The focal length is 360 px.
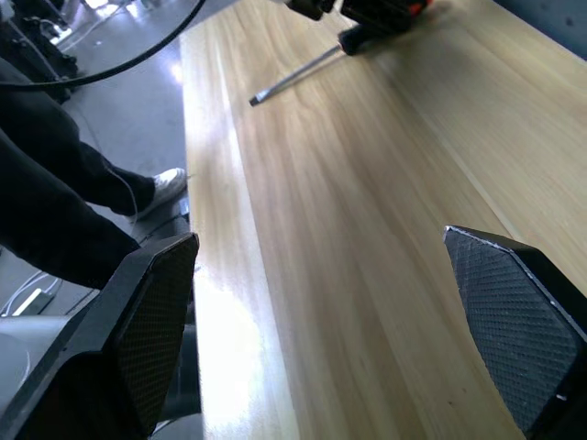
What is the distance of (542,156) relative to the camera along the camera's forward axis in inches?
7.54

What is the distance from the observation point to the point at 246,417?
0.19 metres

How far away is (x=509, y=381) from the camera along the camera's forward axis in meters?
0.07

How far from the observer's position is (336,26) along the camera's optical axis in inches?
13.48

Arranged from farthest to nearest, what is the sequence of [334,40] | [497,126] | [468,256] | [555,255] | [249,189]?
[334,40]
[249,189]
[497,126]
[555,255]
[468,256]

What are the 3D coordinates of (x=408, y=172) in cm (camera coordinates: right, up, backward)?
(7.2, 2.9, -22.1)

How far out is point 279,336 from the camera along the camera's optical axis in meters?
0.20

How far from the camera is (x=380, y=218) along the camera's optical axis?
0.21m

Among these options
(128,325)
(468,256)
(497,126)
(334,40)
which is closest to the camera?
(128,325)

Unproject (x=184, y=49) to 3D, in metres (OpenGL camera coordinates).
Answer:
(-0.135, 0.219, -0.461)

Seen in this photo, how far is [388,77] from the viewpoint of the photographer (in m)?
0.27

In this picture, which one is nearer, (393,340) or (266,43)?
(393,340)

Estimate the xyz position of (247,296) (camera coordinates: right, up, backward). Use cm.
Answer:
(-2.7, -4.7, -22.5)

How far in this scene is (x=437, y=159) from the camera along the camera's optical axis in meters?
0.22

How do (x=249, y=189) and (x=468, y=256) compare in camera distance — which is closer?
(x=468, y=256)

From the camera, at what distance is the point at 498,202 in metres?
0.19

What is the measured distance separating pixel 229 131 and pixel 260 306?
0.565 feet

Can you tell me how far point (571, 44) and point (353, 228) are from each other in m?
0.18

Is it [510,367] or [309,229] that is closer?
[510,367]

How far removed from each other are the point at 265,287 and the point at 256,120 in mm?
158

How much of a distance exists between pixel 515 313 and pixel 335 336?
126 mm

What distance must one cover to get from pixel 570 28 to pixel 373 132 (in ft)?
0.45

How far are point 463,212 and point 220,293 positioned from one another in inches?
6.02
